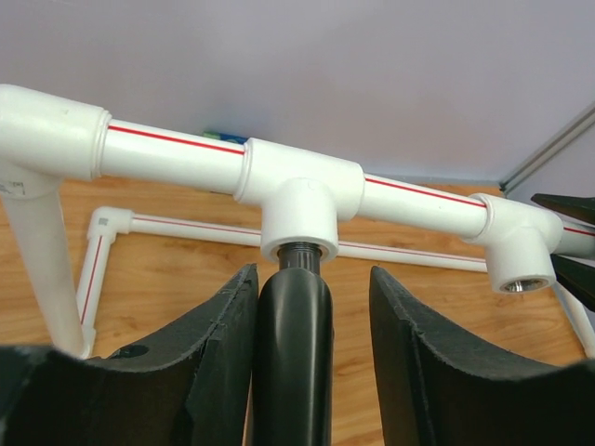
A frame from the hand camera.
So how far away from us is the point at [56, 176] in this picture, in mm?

About 187 millimeters.

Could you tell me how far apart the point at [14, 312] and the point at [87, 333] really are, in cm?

About 8.9 centimeters.

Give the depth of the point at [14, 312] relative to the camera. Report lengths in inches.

About 18.7 inches.

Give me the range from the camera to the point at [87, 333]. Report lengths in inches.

About 18.5 inches.

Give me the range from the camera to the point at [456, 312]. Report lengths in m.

About 0.701 meters.

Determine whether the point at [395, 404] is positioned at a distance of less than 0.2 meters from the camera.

Yes.

